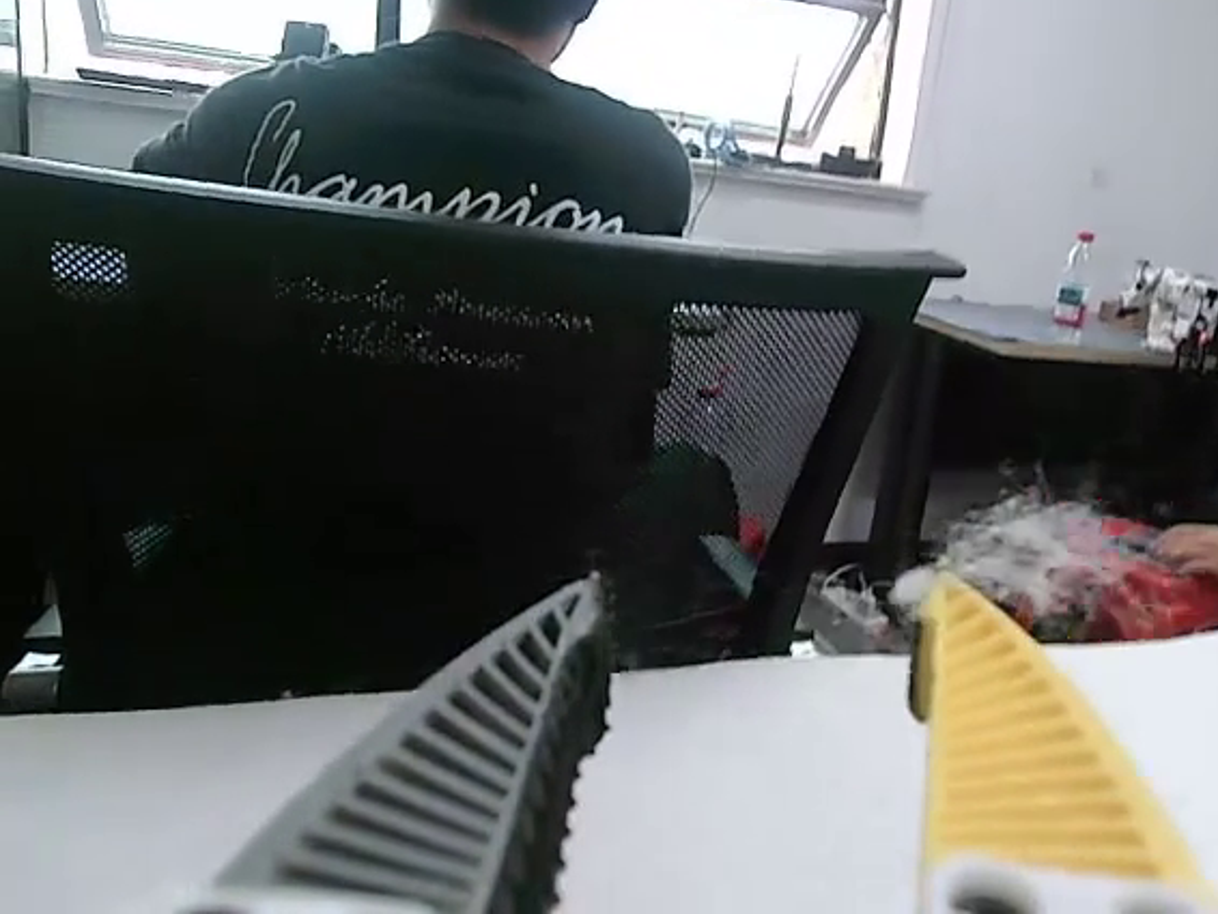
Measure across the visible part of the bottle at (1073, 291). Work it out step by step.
True span ≈ 17.7 cm
Edges: (1068, 325), (1083, 234)
Span in pixels = sqrt((1083 - 1068)^2 + (325 - 234)^2) = 92 px
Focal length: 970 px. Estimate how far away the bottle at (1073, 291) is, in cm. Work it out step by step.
Distance = focal length * true span / span in pixels = 970 * 17.7 / 92 = 186.6 cm
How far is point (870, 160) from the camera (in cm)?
222.9
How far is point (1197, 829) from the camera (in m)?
0.361
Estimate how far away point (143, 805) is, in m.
0.304
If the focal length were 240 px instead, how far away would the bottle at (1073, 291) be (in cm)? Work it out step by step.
Distance = focal length * true span / span in pixels = 240 * 17.7 / 92 = 46.2 cm
